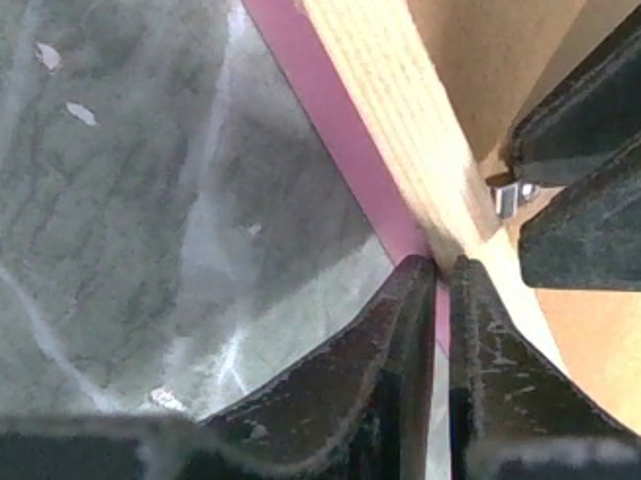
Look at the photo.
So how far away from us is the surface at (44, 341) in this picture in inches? 5.3 inches
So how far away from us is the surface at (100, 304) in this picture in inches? 5.4 inches
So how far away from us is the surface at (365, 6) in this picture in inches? 4.6 inches
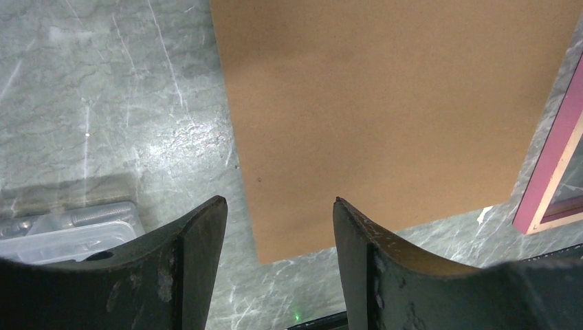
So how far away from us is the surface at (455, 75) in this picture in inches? 9.9 inches
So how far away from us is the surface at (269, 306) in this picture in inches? 13.7 inches
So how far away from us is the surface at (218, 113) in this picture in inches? 8.7 inches
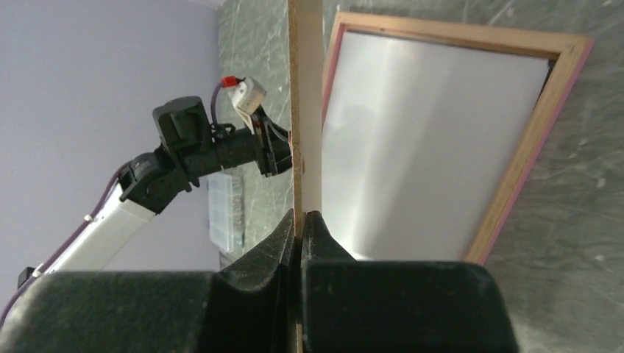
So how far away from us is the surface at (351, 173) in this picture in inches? 20.4 inches
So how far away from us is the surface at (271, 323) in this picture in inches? 2.2 inches
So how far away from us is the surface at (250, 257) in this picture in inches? 3.4 inches
